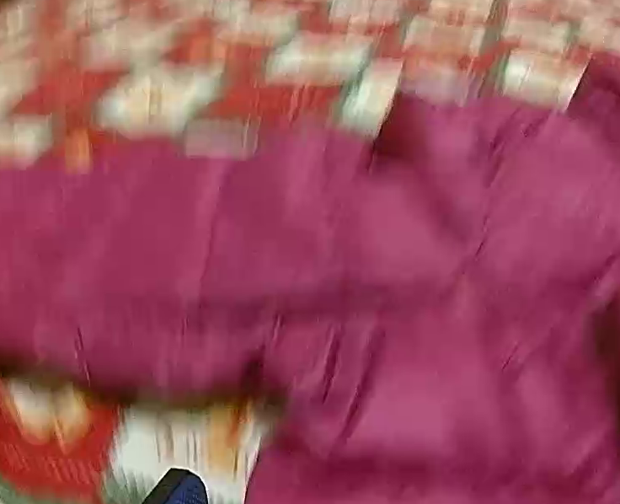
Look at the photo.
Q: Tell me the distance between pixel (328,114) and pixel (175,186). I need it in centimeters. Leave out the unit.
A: 14.8
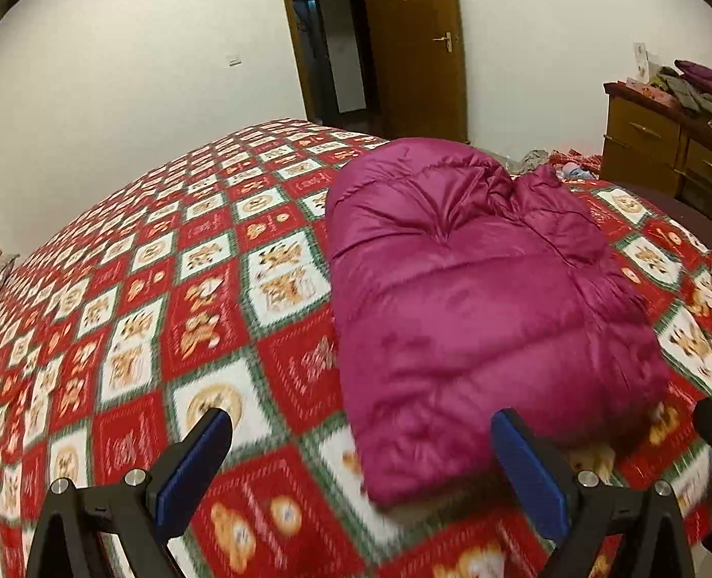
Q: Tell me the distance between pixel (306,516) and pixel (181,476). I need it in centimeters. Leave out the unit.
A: 11.8
